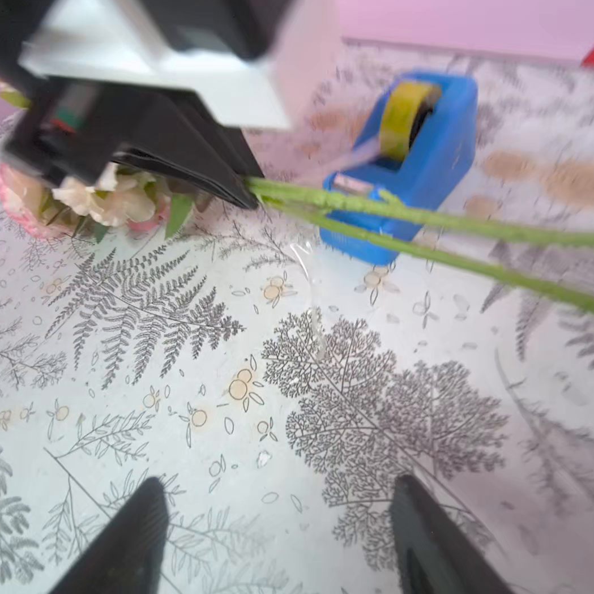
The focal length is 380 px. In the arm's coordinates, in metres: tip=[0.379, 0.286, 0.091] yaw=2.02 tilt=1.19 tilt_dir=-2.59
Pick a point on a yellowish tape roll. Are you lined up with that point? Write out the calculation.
Yellowish tape roll: pixel (411, 101)
Spot straight below the gripper: (329, 554)
Error right in the picture ≈ 0.071 m
Error up in the picture ≈ 0.188 m
Picture right, in the arm's axes = (cos(yaw), sin(yaw)) = (cos(2.02), sin(2.02)) = (-0.434, 0.901)
Picture up, in the arm's axes = (-sin(yaw), cos(yaw)) = (-0.901, -0.434)
Move = error right * picture right + error up * picture up = 0.071 * (-0.434, 0.901) + 0.188 * (-0.901, -0.434) = (-0.200, -0.018) m
New position = tip + move = (0.379, 0.286) + (-0.200, -0.018) = (0.179, 0.268) m
Length of the move = sqrt((-0.200)^2 + (-0.018)^2) = 0.201 m
Lined up (within 0.02 m)? 0.201 >= 0.02, so no
